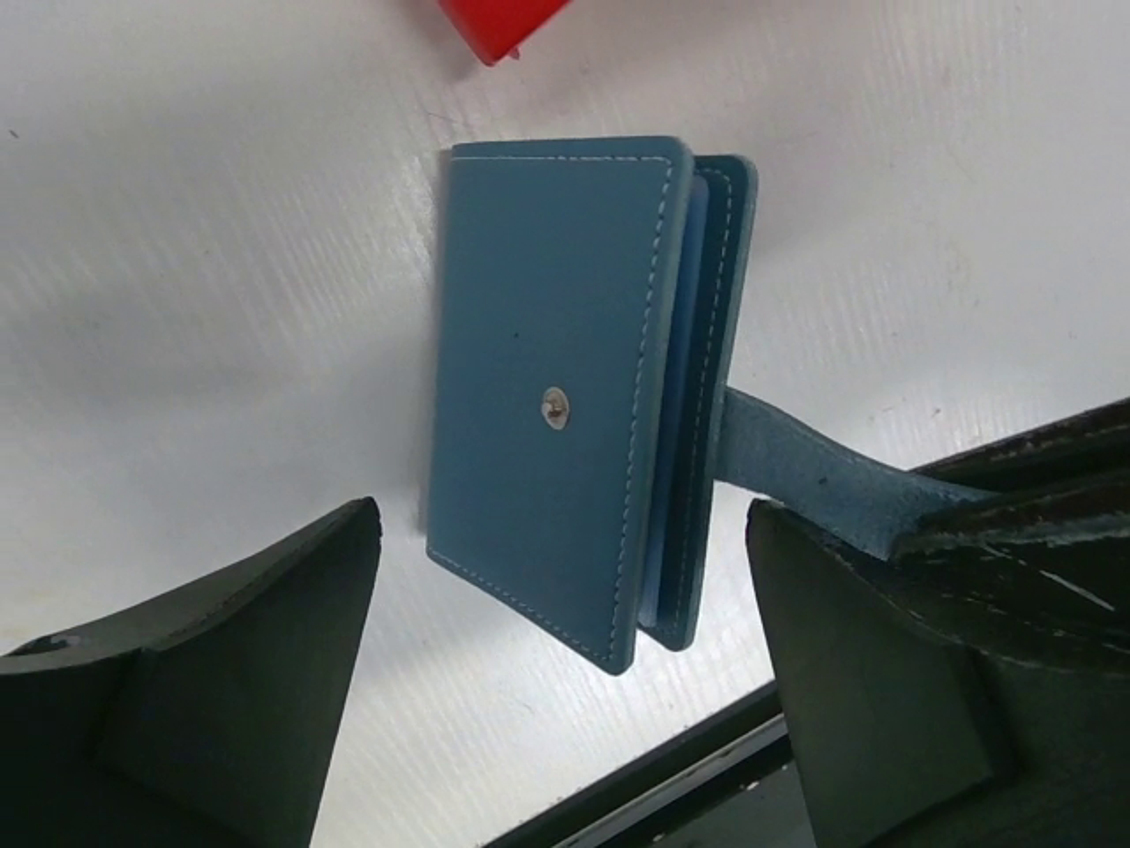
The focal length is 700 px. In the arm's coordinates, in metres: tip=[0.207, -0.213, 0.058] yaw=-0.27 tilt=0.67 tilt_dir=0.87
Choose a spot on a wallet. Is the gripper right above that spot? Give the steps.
Wallet: at (590, 423)
Where the gripper would land: (562, 514)
Gap right in the picture ≈ 0.003 m
Gap up in the picture ≈ 0.022 m
Picture right, in the arm's axes = (cos(yaw), sin(yaw)) = (cos(-0.27), sin(-0.27)) = (0.964, -0.267)
Picture up, in the arm's axes = (-sin(yaw), cos(yaw)) = (0.267, 0.964)
Move = gap right · picture right + gap up · picture up = 0.003 · (0.964, -0.267) + 0.022 · (0.267, 0.964) = (0.009, 0.020) m
Goal = tip + move = (0.207, -0.213) + (0.009, 0.020) = (0.216, -0.193) m
Distance to move = √(0.009² + 0.020²) = 0.022 m
Lined up (within 0.02 m)? 0.022 ≥ 0.02, so no
